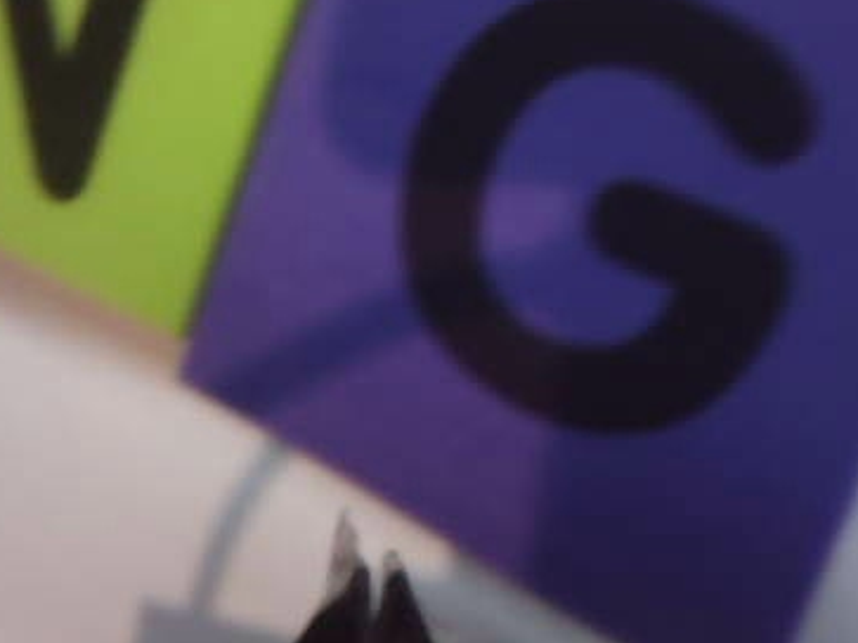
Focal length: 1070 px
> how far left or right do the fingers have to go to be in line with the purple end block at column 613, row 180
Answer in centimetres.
right by 2
